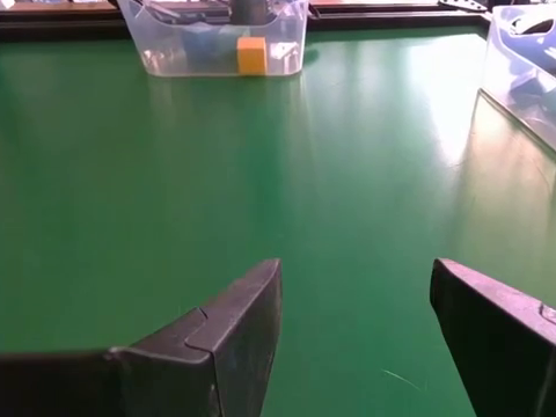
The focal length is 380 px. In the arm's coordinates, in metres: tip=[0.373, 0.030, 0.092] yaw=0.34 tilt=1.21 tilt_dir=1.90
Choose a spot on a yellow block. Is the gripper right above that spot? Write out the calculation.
Yellow block: at (251, 45)
Going straight down, the gripper lands at: (343, 416)
Error right in the image ≈ -0.096 m
Error up in the image ≈ 0.370 m
Image right, in the arm's axes = (cos(yaw), sin(yaw)) = (cos(0.34), sin(0.34)) = (0.943, 0.333)
Image up, in the arm's axes = (-sin(yaw), cos(yaw)) = (-0.333, 0.943)
Move = error right * image right + error up * image up = -0.096 * (0.943, 0.333) + 0.370 * (-0.333, 0.943) = (-0.214, 0.317) m
Target = tip + move = (0.373, 0.030) + (-0.214, 0.317) = (0.159, 0.347) m
Length of the move = sqrt((-0.214)^2 + 0.317^2) = 0.382 m
Lined up (within 0.02 m)? 0.382 >= 0.02, so no
